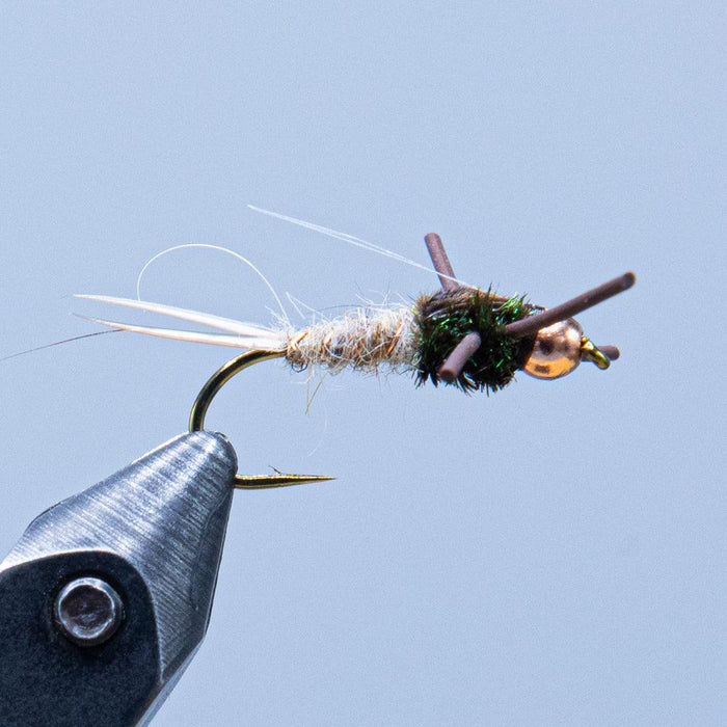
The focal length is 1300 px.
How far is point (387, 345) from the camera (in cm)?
5.8
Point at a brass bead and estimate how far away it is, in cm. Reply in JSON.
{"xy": [556, 350], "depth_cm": 5.7}
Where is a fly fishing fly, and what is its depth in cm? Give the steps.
Location: (402, 337)
Edge pixels: (95, 320), (614, 349)
Apparent size = √((614 - 95)² + (349 - 320)²) = 520 px
Actual size ≈ 2.3 cm
Distance = focal length × actual size / apparent size = 1300 × 2.3 / 520 = 5.7 cm
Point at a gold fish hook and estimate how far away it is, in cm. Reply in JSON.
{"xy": [205, 406], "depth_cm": 5.5}
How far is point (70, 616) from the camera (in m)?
0.042
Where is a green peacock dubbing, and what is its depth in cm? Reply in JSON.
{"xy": [460, 322], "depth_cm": 5.6}
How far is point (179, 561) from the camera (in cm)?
4.5
